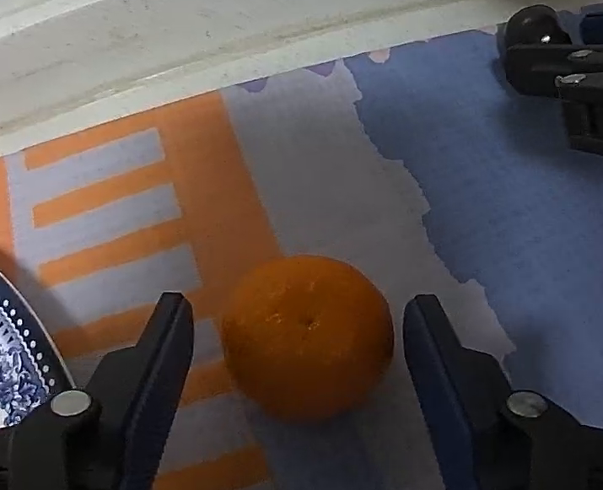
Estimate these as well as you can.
> The spot at 327,320 and the spot at 63,195: which is further from the camera?
The spot at 63,195.
> Which sits closer to the camera, the spot at 503,166 or the spot at 364,356, in this frame?
The spot at 364,356.
> Distance, the spot at 69,184 to the spot at 570,56 in mm?
~170 millimetres.
> Can you see whether the spot at 570,56 or the spot at 596,124 is farther from the camera?
The spot at 570,56.
> Estimate the distance that separates the spot at 327,320 and the spot at 503,166. (Unit: mm)
~97 millimetres.
> What's the length of the vector from the spot at 596,124 to the spot at 63,195 in mm?
~164 millimetres.
> What is the depth value of the spot at 69,184 in mm?
~167 millimetres.
